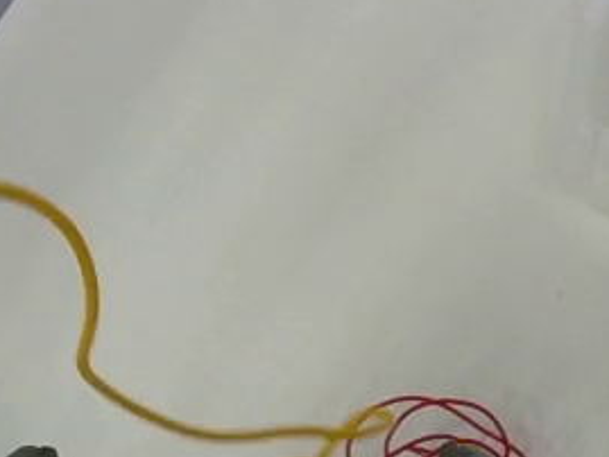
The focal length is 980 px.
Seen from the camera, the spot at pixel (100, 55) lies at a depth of 583 mm.
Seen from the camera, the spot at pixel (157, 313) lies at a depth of 483 mm.
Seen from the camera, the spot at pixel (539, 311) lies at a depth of 381 mm.
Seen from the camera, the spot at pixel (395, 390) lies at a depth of 399 mm.
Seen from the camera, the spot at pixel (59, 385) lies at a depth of 499 mm.
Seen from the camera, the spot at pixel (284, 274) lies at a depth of 452 mm.
